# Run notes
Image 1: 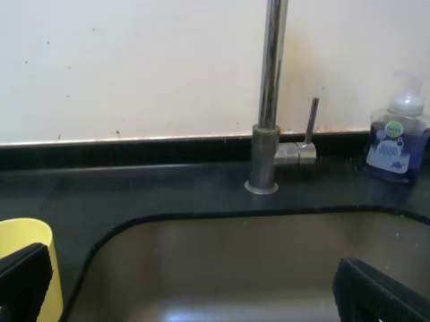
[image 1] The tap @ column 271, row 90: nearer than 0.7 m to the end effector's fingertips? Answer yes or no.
yes

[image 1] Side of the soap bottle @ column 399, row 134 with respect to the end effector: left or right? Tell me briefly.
That's right.

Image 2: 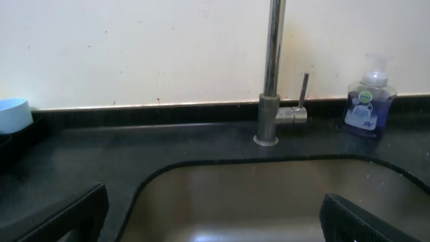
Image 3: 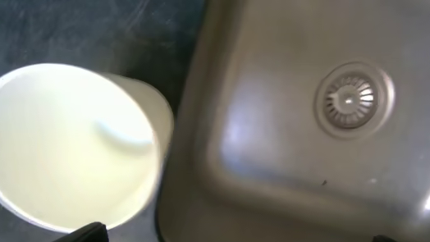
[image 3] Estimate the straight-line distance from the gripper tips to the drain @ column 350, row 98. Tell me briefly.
Around 0.145 m to the drain @ column 350, row 98.

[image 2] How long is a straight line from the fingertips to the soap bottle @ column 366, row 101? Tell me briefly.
0.414 m, roughly.

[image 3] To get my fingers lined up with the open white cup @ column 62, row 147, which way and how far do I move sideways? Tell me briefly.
0.091 m to the left to line up with the open white cup @ column 62, row 147.

